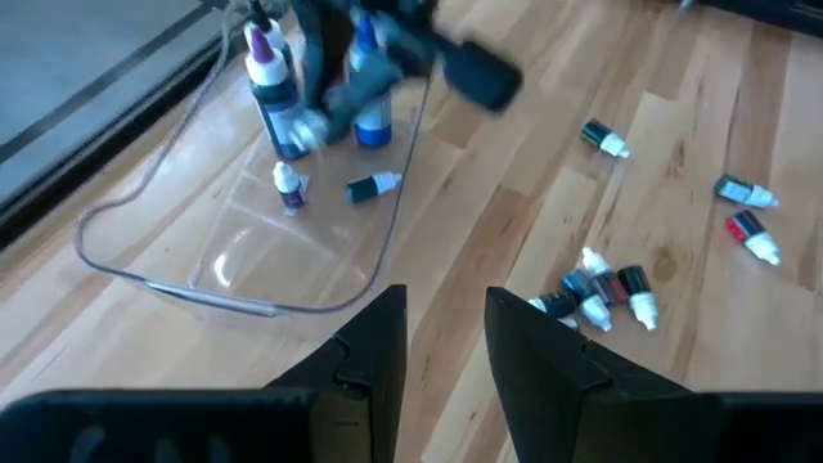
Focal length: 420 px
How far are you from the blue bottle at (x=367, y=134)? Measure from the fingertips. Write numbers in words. Thirty centimetres
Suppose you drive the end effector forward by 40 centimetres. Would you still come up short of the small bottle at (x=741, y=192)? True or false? False
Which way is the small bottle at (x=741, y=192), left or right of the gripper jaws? Right
